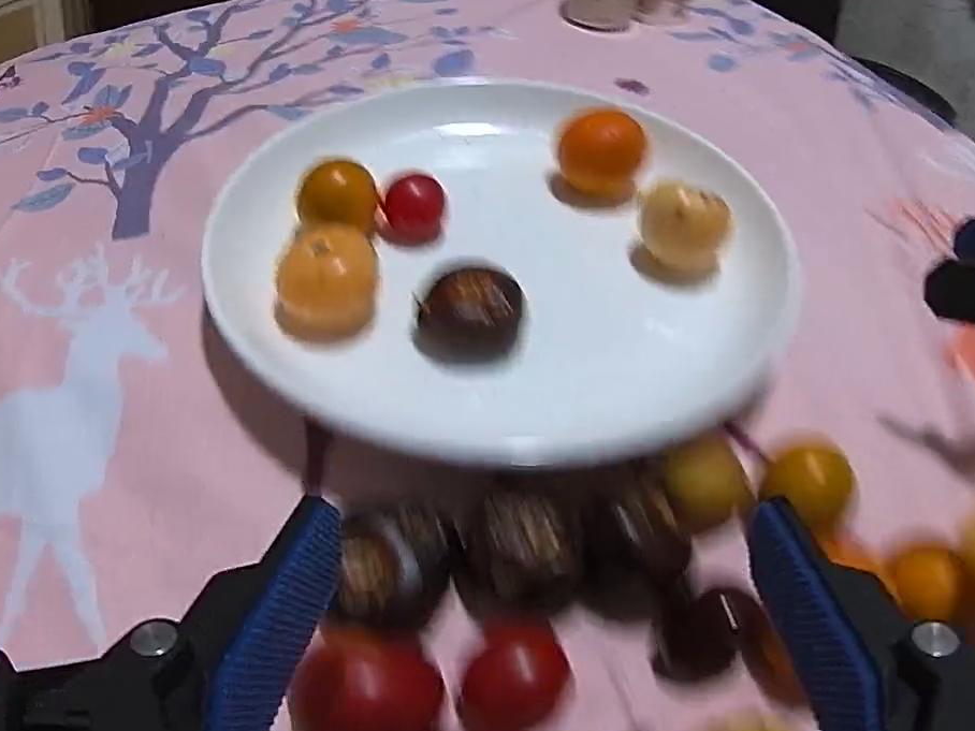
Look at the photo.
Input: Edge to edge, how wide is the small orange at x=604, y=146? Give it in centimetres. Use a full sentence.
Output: The width of the small orange at x=604, y=146 is 4.2 centimetres.
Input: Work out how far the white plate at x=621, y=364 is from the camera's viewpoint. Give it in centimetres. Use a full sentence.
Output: The estimated depth of the white plate at x=621, y=364 from the camera is 26.0 centimetres.
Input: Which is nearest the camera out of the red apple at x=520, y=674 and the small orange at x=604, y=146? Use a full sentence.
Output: Of the red apple at x=520, y=674 and the small orange at x=604, y=146, nearest the camera position is the red apple.
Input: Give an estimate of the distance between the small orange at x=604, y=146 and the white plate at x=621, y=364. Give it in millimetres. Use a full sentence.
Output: The actual distance between the small orange at x=604, y=146 and the white plate at x=621, y=364 is close to 118 millimetres.
